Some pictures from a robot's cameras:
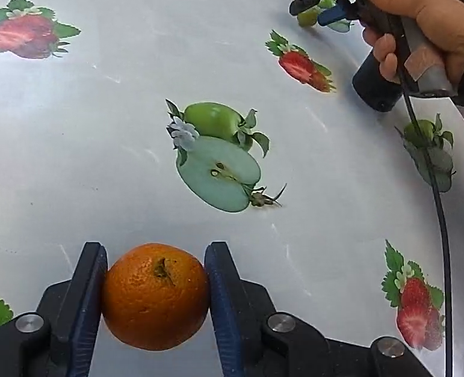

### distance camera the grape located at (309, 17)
16.9 inches

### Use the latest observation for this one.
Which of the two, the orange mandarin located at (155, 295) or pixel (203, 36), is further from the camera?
pixel (203, 36)

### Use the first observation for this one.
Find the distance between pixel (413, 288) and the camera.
10.3 inches

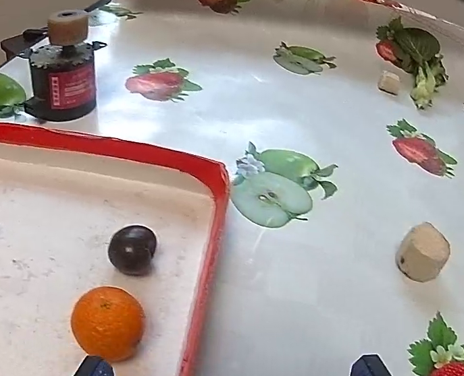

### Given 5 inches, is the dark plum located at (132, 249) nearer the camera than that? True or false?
false

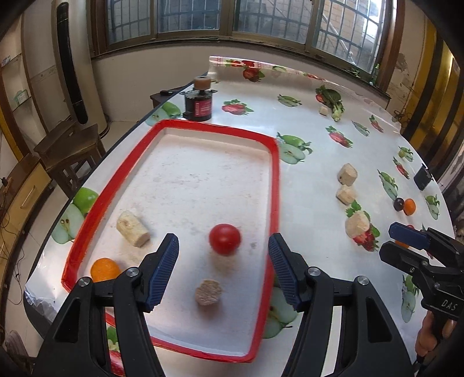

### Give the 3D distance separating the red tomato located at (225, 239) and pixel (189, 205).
2.9 inches

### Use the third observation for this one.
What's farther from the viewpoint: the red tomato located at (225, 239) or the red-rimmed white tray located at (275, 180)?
the red-rimmed white tray

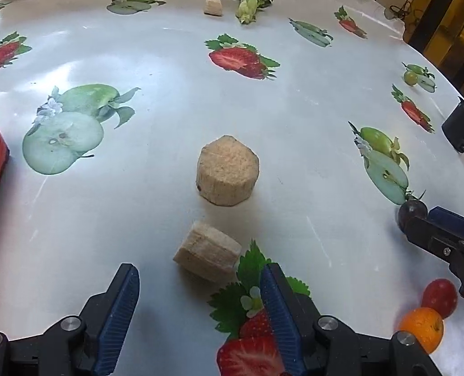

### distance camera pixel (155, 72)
8.8 inches

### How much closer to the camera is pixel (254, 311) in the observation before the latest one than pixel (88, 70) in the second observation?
7.3 inches

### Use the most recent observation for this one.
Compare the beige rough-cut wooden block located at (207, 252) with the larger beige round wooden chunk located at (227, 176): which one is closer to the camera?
the beige rough-cut wooden block

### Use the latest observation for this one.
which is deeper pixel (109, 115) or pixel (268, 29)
pixel (268, 29)

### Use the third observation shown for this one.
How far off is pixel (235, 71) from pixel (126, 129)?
62.4 inches

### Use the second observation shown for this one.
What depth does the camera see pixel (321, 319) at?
9.1 inches

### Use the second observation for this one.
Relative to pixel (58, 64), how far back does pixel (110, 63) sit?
4.8 inches

